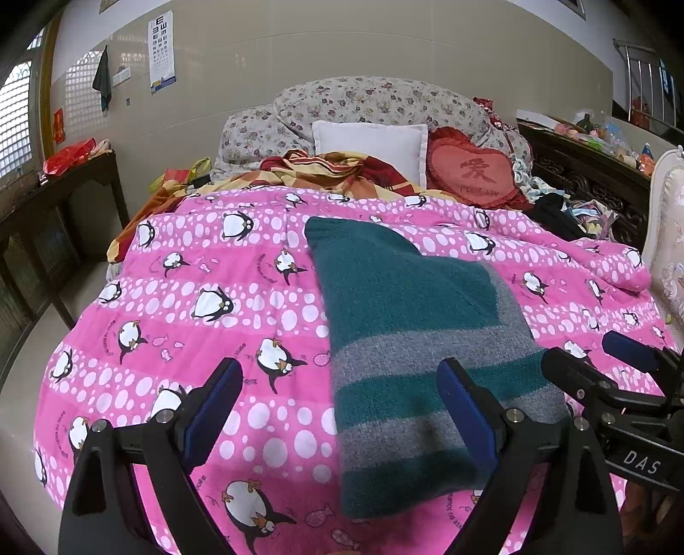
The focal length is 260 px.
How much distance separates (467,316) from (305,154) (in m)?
0.79

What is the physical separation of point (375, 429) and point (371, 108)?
3.268 ft

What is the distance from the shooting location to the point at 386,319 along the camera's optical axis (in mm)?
183

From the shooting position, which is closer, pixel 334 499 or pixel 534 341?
pixel 334 499

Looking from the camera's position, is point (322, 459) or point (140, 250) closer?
point (322, 459)

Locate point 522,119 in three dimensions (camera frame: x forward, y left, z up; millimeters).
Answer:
(954, -997, 916)

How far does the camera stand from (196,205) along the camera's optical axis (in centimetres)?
48.3

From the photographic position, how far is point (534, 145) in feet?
3.05

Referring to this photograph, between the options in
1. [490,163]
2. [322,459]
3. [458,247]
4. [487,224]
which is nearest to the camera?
[322,459]

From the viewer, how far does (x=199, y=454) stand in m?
0.06

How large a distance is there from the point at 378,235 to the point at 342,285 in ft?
0.27

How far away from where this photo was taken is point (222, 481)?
0.13 m

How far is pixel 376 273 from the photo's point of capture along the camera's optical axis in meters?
0.22

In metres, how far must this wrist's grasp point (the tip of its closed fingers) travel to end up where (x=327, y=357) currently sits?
0.10

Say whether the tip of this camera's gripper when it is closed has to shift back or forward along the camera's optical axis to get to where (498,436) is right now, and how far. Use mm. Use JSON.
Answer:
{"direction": "back", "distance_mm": 72}

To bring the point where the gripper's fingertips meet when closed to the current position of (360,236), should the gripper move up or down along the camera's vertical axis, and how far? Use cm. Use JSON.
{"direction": "up", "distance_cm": 8.6}

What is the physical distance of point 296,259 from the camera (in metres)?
0.34

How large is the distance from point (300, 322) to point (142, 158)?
5.393 ft

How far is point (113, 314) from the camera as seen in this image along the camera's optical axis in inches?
9.67

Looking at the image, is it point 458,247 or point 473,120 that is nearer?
point 458,247

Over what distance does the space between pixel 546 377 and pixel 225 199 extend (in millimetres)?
585

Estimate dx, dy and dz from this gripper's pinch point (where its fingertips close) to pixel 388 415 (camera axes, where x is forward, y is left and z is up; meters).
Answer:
(0.008, -0.029, -0.040)

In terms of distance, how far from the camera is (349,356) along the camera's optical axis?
171 millimetres

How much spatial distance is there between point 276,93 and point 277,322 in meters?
1.23

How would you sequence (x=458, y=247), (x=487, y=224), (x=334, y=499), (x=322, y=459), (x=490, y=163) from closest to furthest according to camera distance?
(x=334, y=499), (x=322, y=459), (x=458, y=247), (x=487, y=224), (x=490, y=163)

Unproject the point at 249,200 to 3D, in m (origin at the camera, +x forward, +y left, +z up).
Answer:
(0.498, 0.186, 0.177)

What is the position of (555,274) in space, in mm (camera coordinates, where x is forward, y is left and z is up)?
(325, -355, 20)
